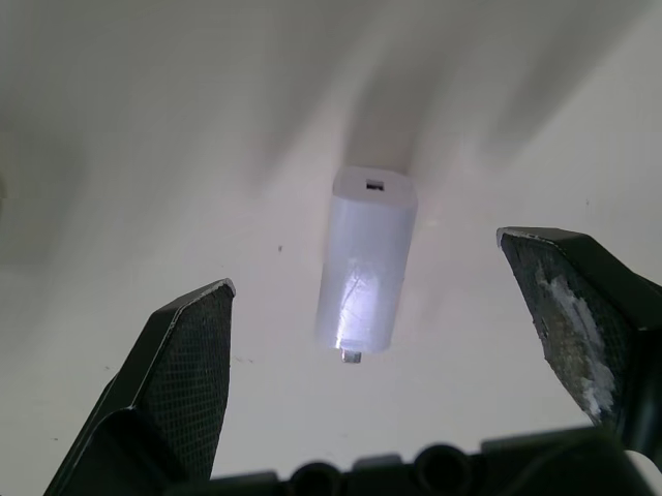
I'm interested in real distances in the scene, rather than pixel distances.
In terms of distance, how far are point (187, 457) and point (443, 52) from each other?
0.116 m

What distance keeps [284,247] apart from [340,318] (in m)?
0.035

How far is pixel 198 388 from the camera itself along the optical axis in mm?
80

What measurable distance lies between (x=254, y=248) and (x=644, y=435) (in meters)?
0.110

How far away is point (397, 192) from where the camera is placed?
0.373 ft

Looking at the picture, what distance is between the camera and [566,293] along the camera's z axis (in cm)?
7.6

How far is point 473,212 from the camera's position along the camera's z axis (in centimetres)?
13.0

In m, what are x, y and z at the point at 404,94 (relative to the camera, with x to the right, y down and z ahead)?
(0.023, -0.045, 0.119)

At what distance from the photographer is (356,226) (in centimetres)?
10.9

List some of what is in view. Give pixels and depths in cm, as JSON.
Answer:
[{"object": "white charger", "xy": [367, 259], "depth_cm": 11.1}]

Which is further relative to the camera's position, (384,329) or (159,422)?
(384,329)

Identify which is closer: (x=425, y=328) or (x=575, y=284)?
(x=575, y=284)

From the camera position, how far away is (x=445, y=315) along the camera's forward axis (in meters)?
0.135

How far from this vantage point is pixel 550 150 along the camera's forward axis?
0.122 metres

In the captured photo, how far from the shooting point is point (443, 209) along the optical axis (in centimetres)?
13.0

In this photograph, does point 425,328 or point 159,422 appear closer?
point 159,422

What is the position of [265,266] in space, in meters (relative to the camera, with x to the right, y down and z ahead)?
(-0.021, 0.006, 0.140)
